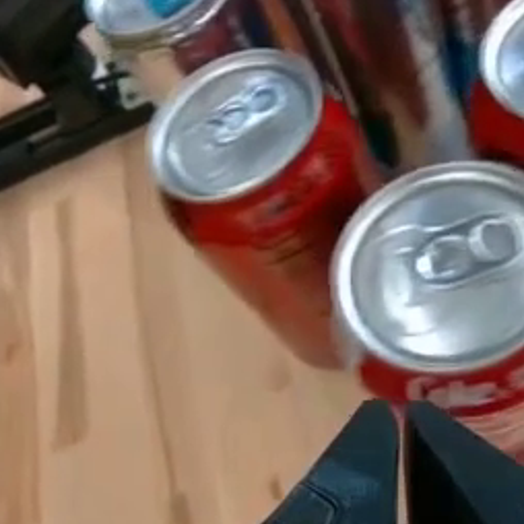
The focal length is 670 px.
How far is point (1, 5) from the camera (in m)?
0.495
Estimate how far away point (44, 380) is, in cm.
51.9
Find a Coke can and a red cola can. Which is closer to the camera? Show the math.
Coke can: pixel (174, 13), depth ~ 20.6 cm
Red cola can: pixel (256, 147), depth ~ 18.6 cm
Depths: 18.6 < 20.6
Closer to the camera: red cola can
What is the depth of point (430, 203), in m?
0.160
